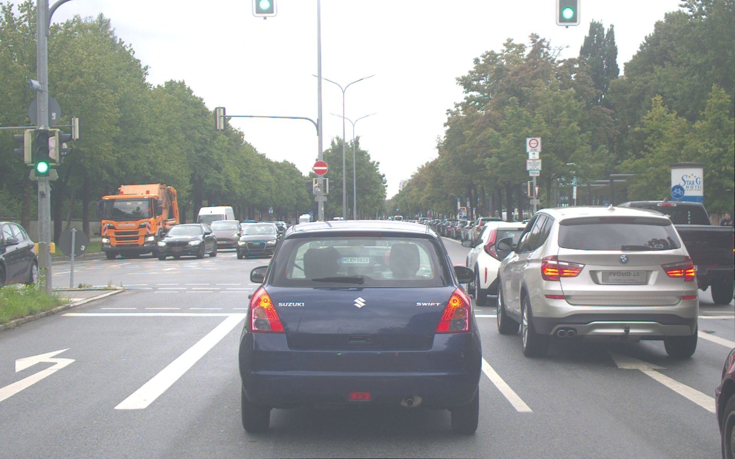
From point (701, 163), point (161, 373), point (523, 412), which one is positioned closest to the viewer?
point (523, 412)

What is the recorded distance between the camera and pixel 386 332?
8510 millimetres

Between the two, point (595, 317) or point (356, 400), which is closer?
point (356, 400)

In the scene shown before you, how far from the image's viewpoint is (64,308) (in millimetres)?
20447

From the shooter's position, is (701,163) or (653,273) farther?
(701,163)

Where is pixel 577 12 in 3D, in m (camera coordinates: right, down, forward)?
(3.91, -3.88, 24.16)

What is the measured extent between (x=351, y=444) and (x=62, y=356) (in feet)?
21.3

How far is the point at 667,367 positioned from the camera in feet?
45.1

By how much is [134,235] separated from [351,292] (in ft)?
167

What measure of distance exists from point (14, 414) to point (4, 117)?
5458 cm

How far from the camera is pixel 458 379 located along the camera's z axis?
8524 mm

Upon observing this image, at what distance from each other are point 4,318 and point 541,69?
59.7m

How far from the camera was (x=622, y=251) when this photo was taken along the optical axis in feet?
44.3

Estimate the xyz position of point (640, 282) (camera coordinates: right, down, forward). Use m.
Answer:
(2.81, 0.58, 13.40)

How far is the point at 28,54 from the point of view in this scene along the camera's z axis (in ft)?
212

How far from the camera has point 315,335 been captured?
8.57 m

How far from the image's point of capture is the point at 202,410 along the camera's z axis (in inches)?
415

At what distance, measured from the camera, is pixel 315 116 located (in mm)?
53410

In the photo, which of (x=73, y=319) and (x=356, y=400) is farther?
(x=73, y=319)

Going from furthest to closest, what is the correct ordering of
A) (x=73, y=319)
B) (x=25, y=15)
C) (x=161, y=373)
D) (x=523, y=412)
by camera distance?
(x=25, y=15), (x=73, y=319), (x=161, y=373), (x=523, y=412)

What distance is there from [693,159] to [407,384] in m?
53.3

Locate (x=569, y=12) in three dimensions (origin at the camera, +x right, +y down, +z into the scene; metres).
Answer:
(3.74, -3.86, 24.03)

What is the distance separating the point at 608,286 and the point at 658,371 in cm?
99
